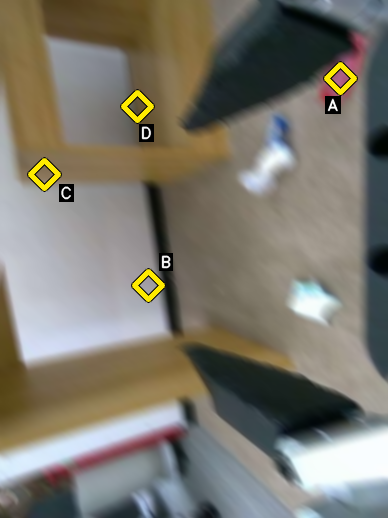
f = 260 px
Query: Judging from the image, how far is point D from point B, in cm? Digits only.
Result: 79.2
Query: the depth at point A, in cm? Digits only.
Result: 51.1
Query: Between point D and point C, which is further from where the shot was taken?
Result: point D
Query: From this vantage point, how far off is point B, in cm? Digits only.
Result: 127.7
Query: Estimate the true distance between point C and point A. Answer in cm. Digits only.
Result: 69.3
